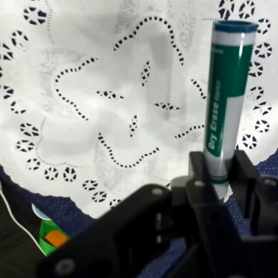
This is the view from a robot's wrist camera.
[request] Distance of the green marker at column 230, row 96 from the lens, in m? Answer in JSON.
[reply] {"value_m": 0.131}
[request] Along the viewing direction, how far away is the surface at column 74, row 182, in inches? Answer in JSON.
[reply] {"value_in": 10.4}
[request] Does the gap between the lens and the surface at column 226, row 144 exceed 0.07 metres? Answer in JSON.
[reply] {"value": true}
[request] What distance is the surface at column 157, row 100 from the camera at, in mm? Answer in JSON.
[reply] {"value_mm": 236}
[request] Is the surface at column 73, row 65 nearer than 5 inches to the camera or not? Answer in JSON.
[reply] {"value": false}
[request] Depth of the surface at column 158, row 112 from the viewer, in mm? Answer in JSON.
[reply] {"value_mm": 240}
